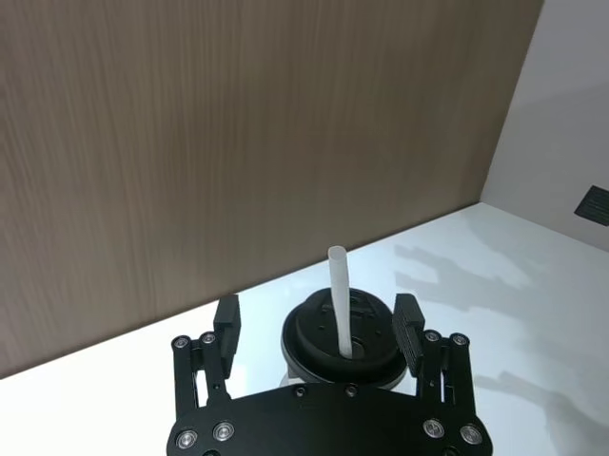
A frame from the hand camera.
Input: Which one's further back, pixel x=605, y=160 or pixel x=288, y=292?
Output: pixel x=605, y=160
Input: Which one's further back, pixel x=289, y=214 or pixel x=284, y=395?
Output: pixel x=289, y=214
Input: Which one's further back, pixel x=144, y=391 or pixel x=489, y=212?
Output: pixel x=489, y=212
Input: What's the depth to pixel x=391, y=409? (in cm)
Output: 11.0
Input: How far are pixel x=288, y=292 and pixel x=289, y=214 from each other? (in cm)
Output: 9.4
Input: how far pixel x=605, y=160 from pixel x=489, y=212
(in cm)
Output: 19.8
